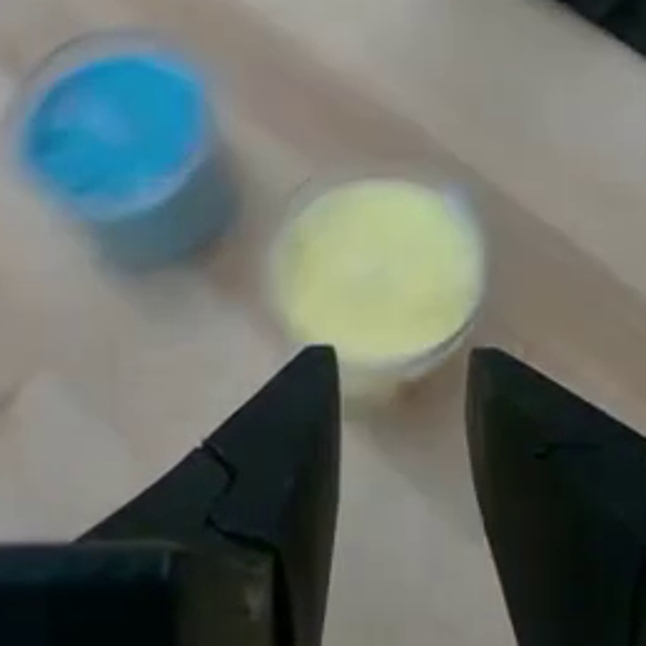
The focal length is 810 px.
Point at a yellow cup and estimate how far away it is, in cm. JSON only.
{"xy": [377, 270], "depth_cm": 18.3}
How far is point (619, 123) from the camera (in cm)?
24.1
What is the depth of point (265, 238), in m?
0.232
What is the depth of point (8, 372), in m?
0.220
